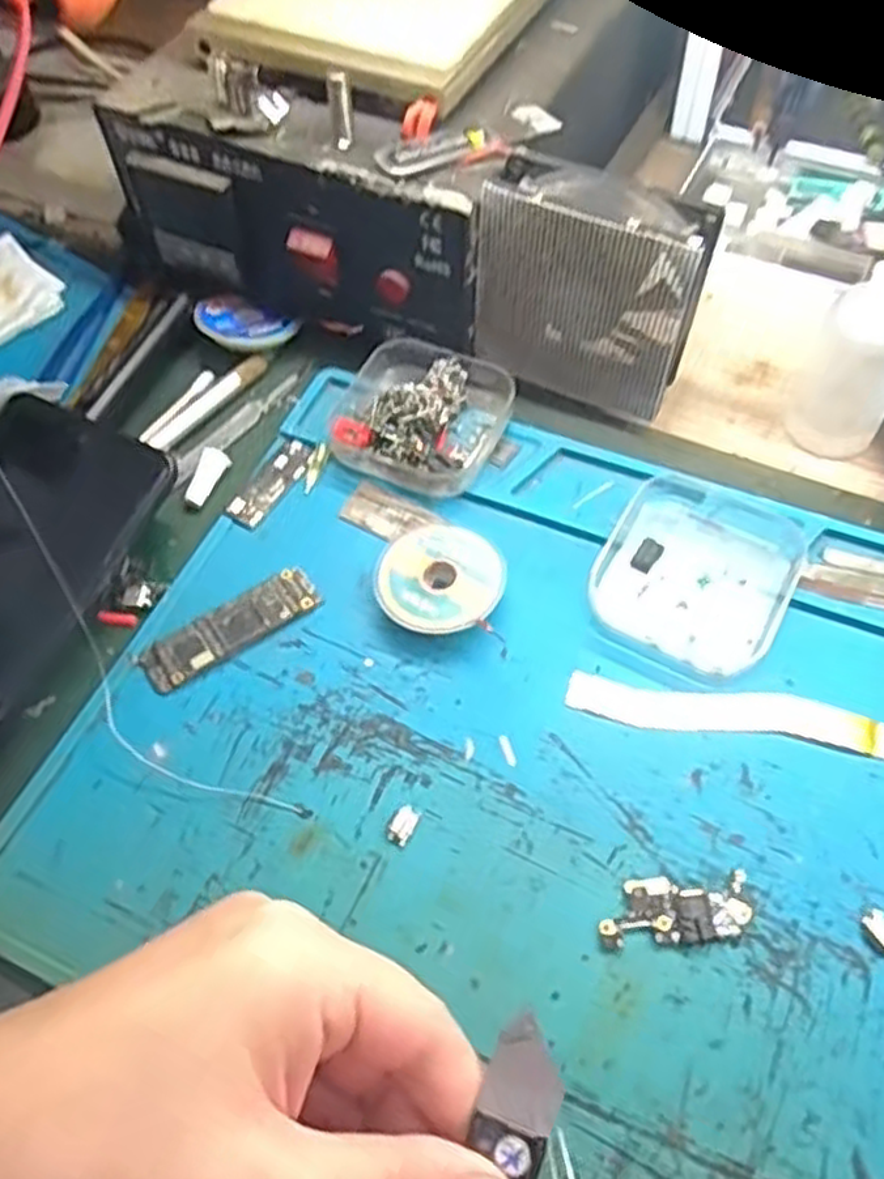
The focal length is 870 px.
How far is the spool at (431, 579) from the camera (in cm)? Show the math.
Edges: (373, 581), (506, 581)
Actual size ≈ 4.7 cm
Apparent size = 506 - 373 = 133 px
Distance = focal length · actual size / apparent size = 870 · 4.7 / 133 = 30.7 cm
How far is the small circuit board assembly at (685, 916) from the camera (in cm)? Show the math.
Edges: (598, 923), (754, 913)
Actual size ≈ 4.5 cm
Apparent size = √((754 - 598)² + (923 - 913)²) = 156 px
Distance = focal length · actual size / apparent size = 870 · 4.5 / 156 = 25.1 cm
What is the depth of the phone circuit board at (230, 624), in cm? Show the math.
Edges: (145, 678), (310, 582)
Actual size ≈ 6.7 cm
Apparent size = √((310 - 145)² + (678 - 582)²) = 191 px
Distance = focal length · actual size / apparent size = 870 · 6.7 / 191 = 30.5 cm
